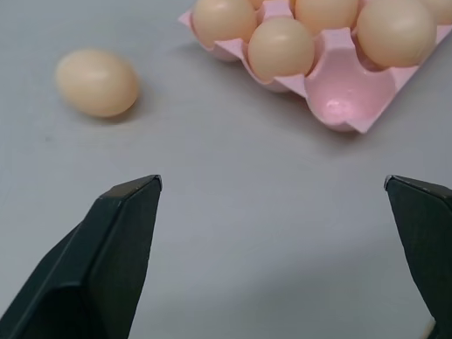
the egg at x=281, y=51_width:
3.7 centimeters.
the egg at x=281, y=51 depth from viewpoint:
18.3 centimeters.
